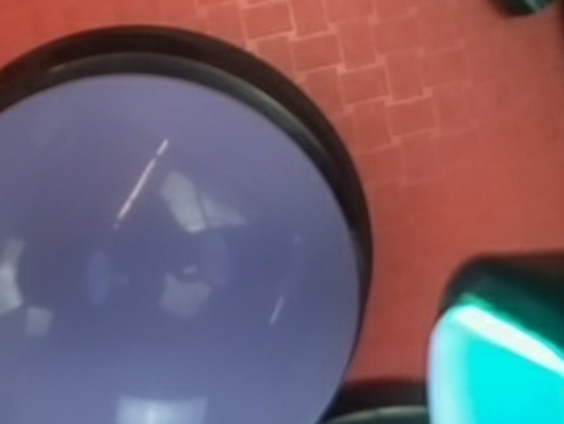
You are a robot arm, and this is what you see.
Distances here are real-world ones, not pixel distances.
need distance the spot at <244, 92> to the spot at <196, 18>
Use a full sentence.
Measured point to point, the spot at <244, 92> and the spot at <196, 18> are 2.9 centimeters apart.
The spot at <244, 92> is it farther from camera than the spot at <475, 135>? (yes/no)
No.
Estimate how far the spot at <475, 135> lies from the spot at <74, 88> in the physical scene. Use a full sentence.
The distance from the spot at <74, 88> to the spot at <475, 135> is 8.1 centimeters.
